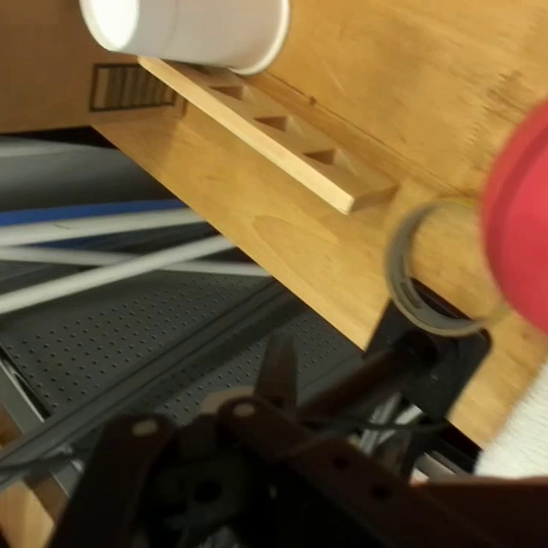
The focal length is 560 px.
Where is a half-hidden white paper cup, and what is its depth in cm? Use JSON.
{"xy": [225, 33], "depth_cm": 36.5}
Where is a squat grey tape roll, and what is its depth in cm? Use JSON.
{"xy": [445, 326], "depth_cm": 35.0}
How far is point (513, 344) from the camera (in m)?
0.347
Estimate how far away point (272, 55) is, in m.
0.398
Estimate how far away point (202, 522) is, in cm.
11.5
